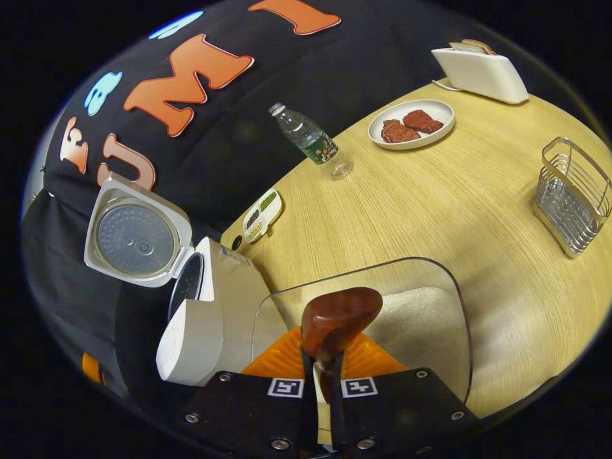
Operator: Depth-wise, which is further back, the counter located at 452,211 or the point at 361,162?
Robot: the point at 361,162
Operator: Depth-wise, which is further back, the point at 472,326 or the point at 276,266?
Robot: the point at 276,266
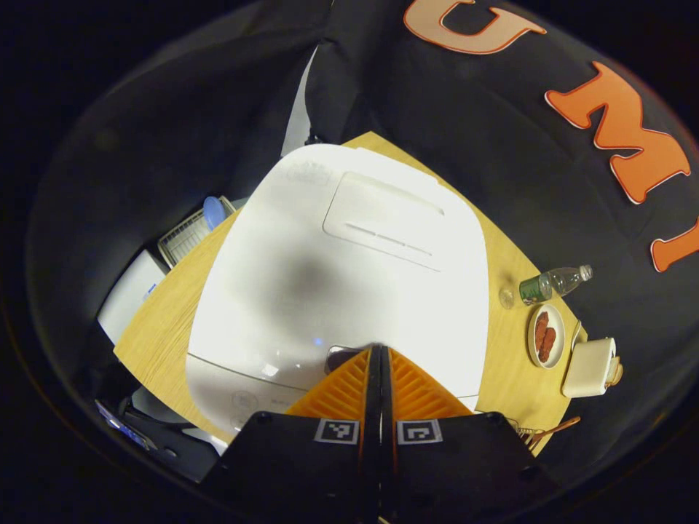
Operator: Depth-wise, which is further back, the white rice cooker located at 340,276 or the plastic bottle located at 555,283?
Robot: the plastic bottle
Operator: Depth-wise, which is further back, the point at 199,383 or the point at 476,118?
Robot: the point at 476,118
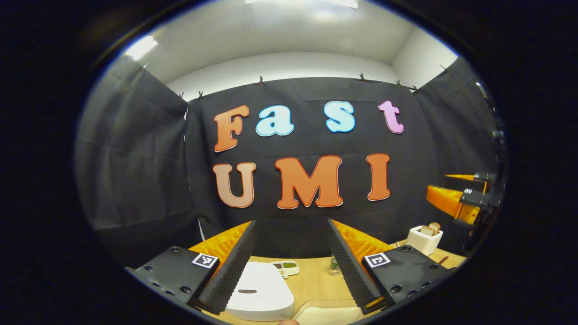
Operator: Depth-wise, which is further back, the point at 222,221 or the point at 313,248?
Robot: the point at 222,221
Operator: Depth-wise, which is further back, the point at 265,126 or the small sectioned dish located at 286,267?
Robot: the point at 265,126
